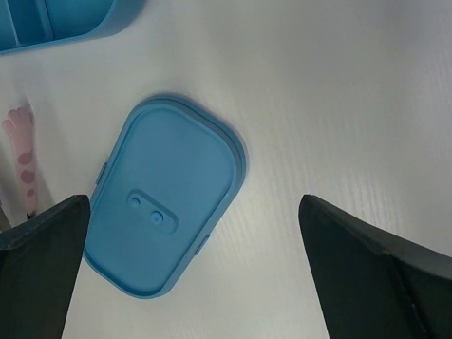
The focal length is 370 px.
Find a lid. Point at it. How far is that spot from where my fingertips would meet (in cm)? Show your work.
Where the fingertips would meet: pixel (193, 203), depth ≈ 14.9 cm
Lid: pixel (171, 177), depth ≈ 28.7 cm
Ahead = object depth - fingertip depth = 28.7 - 14.9 = 13.8 cm
Right of the fingertips ≈ -1.8 cm
Down from the fingertips ≈ -0.2 cm
Distance = √(ahead² + right² + down²) = √(13.8² + (-1.8)² + (-0.2)²) = 13.9 cm
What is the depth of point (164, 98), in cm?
27.6
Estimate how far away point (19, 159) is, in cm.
34.6
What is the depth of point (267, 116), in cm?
25.4
